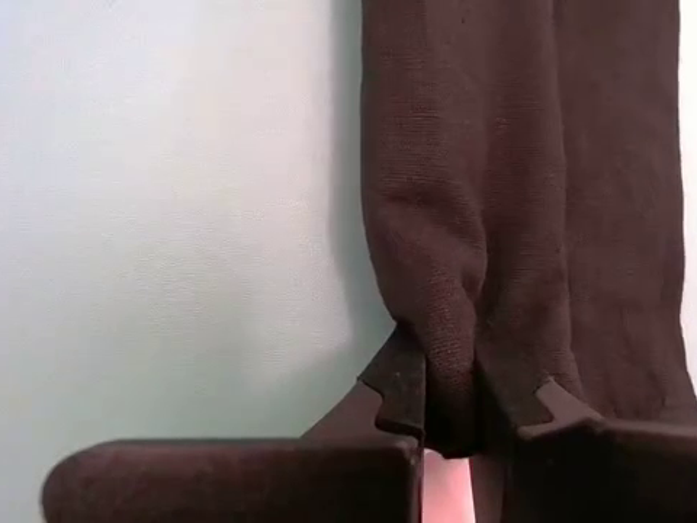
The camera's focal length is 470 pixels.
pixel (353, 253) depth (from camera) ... 121 millimetres.
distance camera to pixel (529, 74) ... 136 millimetres.
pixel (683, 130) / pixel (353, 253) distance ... 125 millimetres.
